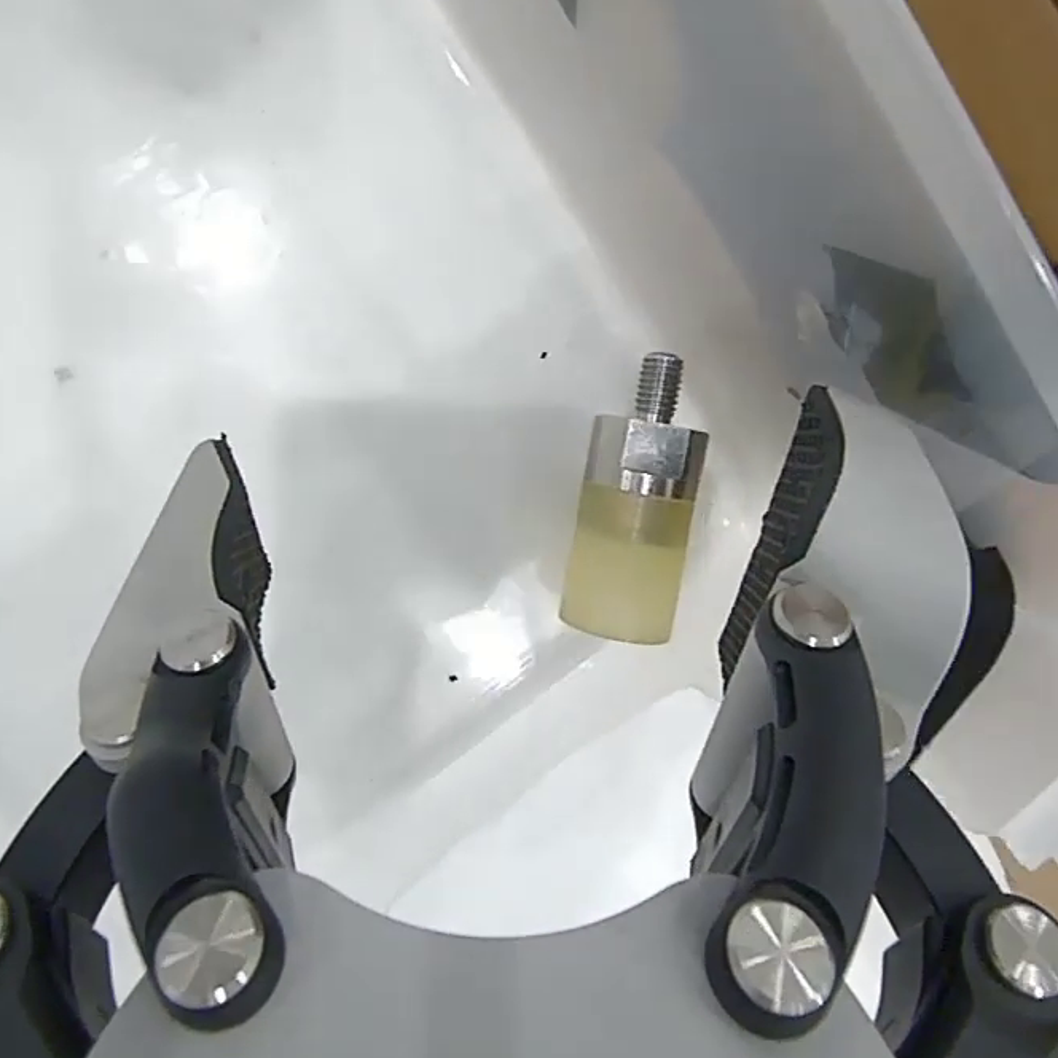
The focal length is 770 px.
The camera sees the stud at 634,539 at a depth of 15.7 cm.
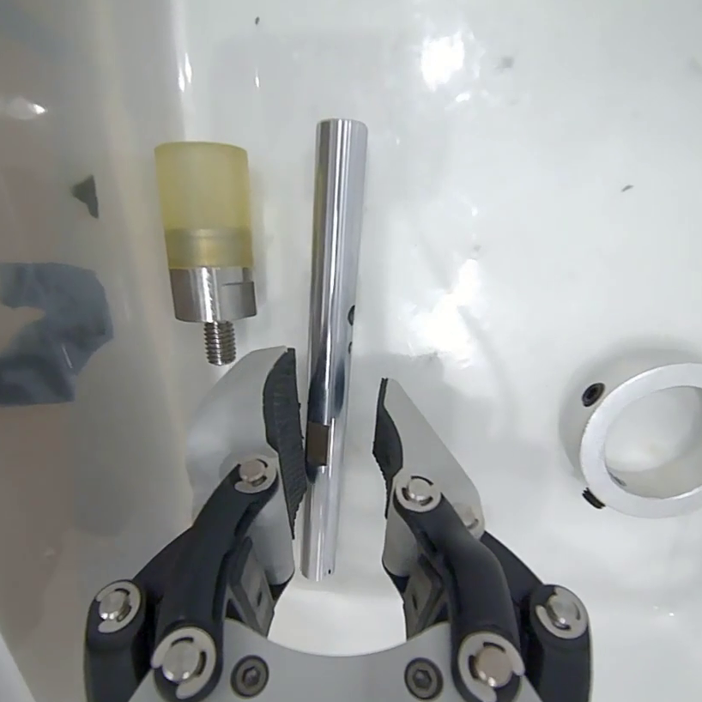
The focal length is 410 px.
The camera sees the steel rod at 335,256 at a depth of 11.8 cm.
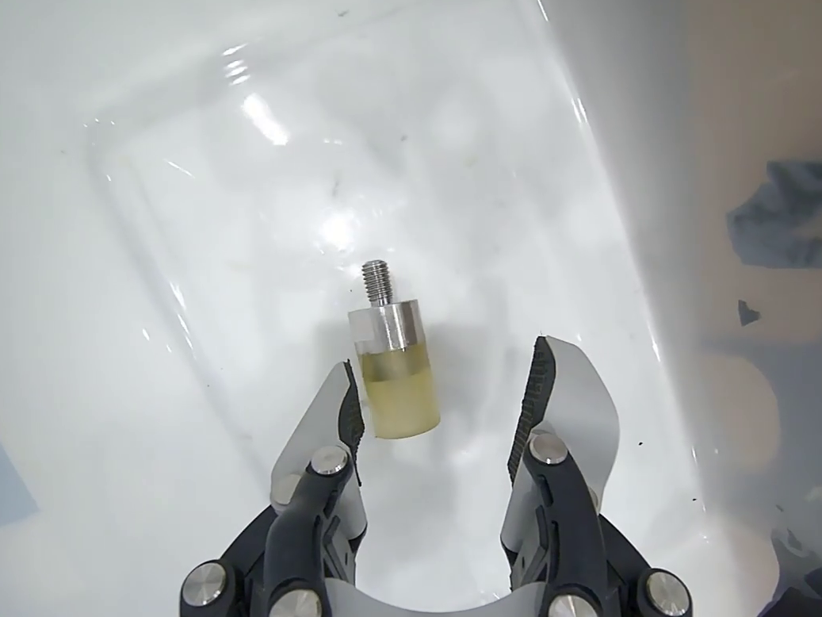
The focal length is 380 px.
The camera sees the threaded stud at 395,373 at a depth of 12.3 cm.
